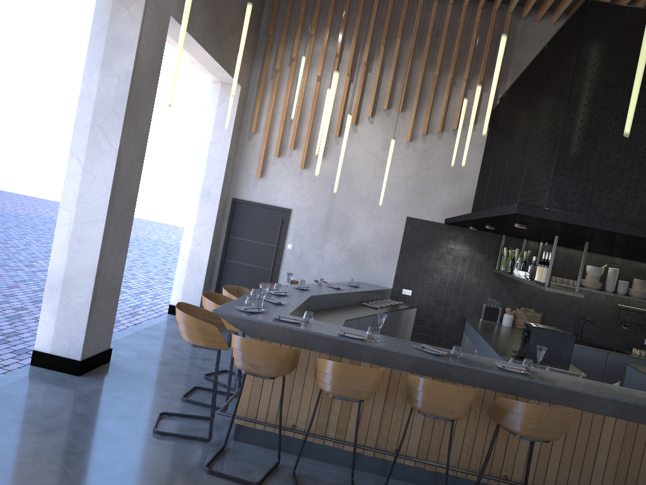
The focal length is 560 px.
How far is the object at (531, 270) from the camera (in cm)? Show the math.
Edge pixels: (533, 256), (530, 280)
Real size ~ 31.2 cm
Apparent size = sqrt((533 - 530)**2 + (280 - 256)**2) = 24 px
Distance = focal length * real size / apparent size = 560 * 31.2 / 24 = 728.0 cm
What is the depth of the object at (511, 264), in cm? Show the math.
Edge pixels: (514, 252), (509, 274)
Real size ~ 31.9 cm
Apparent size = sqrt((514 - 509)**2 + (274 - 252)**2) = 23 px
Distance = focal length * real size / apparent size = 560 * 31.9 / 23 = 776.7 cm
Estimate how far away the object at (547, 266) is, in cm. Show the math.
Edge pixels: (551, 252), (543, 285)
Real size ~ 38.1 cm
Apparent size = sqrt((551 - 543)**2 + (285 - 252)**2) = 34 px
Distance = focal length * real size / apparent size = 560 * 38.1 / 34 = 627.5 cm
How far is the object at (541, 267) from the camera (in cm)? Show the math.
Edge pixels: (545, 251), (537, 283)
Real size ~ 37.8 cm
Apparent size = sqrt((545 - 537)**2 + (283 - 251)**2) = 33 px
Distance = focal length * real size / apparent size = 560 * 37.8 / 33 = 641.5 cm
